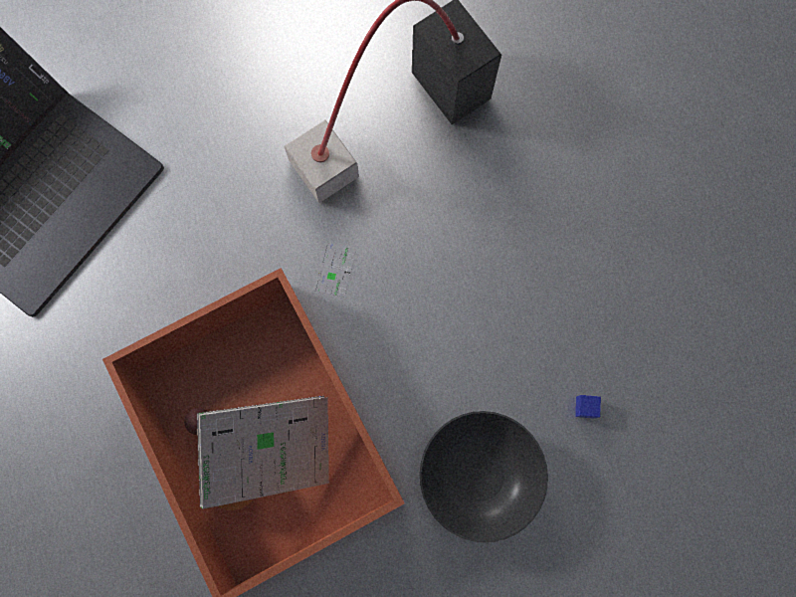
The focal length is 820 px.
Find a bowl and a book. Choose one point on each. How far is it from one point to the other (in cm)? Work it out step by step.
Bowl: at (484, 477), depth ≈ 131.1 cm
Book: at (262, 450), depth ≈ 123.1 cm
Difference across the image ≈ 34.5 cm
Depth difference = 131.1 − 123.1 = 8.0 cm
Straight-line distance = √(difference across the image² + depth difference²) = √(34.5² + 8.0²) = 35.4 cm
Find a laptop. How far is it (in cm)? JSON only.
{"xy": [57, 180], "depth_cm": 140.9}
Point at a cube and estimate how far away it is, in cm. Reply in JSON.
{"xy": [588, 406], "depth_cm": 130.7}
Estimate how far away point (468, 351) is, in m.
1.358
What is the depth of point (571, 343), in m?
1.361
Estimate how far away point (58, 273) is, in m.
1.375
